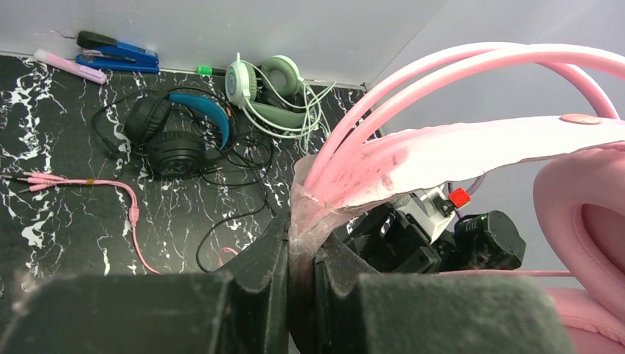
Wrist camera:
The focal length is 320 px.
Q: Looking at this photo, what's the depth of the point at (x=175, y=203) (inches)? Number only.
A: 23.9
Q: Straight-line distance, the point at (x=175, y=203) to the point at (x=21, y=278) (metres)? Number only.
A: 0.242
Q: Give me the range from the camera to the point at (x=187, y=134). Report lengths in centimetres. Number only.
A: 57.7
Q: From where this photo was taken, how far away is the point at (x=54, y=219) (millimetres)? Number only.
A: 504
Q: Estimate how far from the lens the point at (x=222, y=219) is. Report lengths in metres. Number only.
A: 0.637
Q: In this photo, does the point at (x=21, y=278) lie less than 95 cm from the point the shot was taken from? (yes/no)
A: Yes
